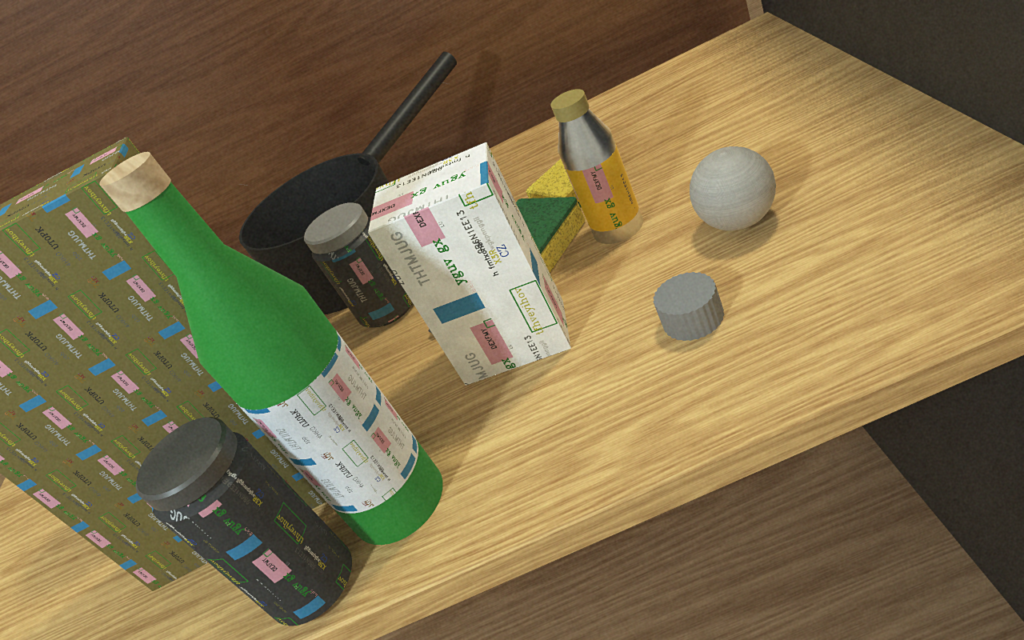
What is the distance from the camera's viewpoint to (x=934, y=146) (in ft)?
2.08

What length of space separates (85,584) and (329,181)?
0.49 m

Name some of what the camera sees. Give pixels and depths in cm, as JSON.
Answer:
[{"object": "box", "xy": [470, 265], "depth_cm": 57.5}, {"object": "ball", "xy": [732, 188], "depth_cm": 61.0}]

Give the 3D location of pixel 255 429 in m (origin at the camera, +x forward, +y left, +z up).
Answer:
(0.558, 0.185, -0.079)

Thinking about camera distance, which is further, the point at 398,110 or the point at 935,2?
the point at 398,110

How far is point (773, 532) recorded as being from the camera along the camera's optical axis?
50.36 inches

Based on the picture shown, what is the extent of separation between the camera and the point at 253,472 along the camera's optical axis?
472 millimetres

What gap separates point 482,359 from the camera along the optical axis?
2.073 feet

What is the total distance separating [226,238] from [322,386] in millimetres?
699

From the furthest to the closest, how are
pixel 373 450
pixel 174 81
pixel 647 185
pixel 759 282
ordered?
pixel 174 81 → pixel 647 185 → pixel 759 282 → pixel 373 450

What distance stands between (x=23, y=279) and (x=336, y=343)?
0.609 feet

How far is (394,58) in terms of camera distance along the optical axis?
1.00m

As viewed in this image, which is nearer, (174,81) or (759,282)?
(759,282)

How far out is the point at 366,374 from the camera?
20.26 inches

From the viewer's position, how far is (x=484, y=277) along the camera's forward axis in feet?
1.91

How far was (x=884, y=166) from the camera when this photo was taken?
2.103 feet

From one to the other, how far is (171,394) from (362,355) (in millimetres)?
237

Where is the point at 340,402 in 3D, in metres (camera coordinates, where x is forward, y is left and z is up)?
(0.484, 0.107, -0.052)
